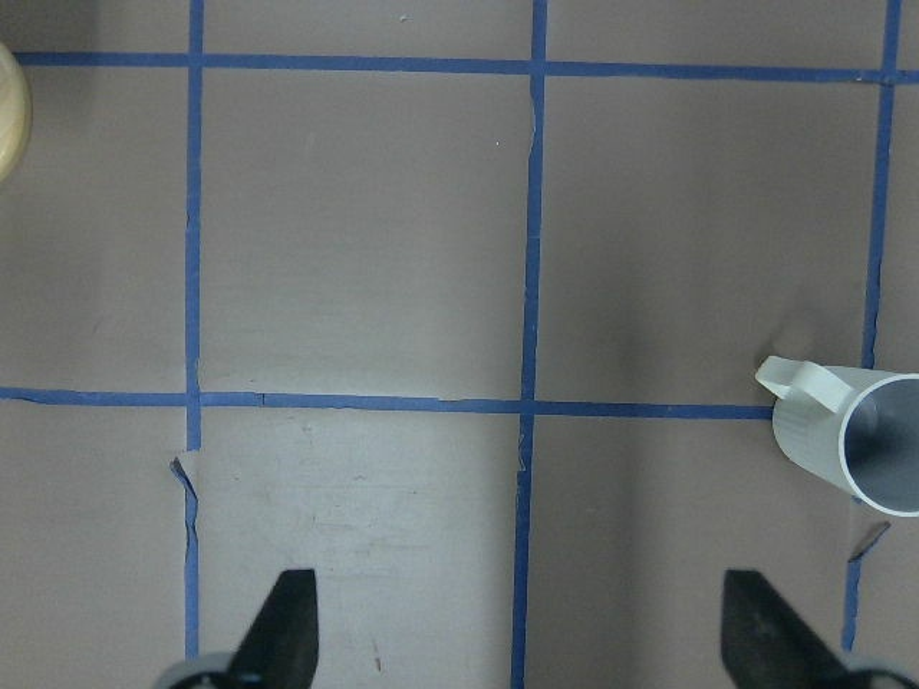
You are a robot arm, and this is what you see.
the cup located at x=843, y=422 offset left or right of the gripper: Right by 20.2 centimeters
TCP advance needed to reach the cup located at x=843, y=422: 22.0 centimeters
